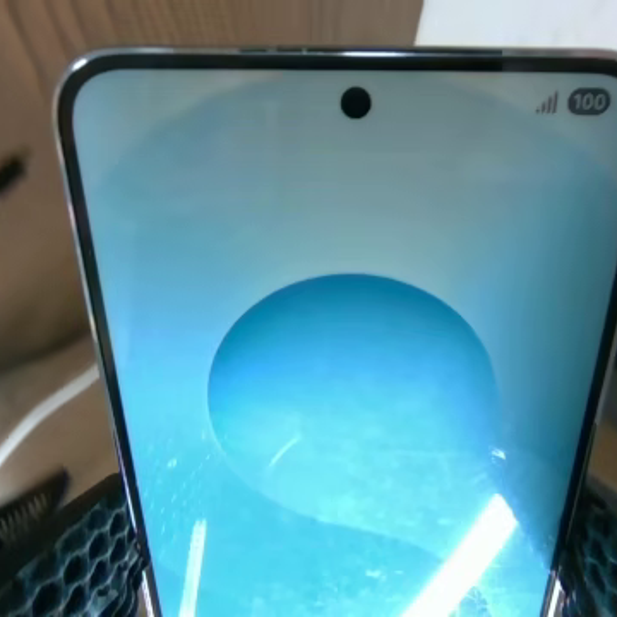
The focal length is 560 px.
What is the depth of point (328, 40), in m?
0.48
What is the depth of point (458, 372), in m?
0.08
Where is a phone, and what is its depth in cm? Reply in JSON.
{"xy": [359, 208], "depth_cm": 6.8}
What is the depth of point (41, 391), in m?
0.59
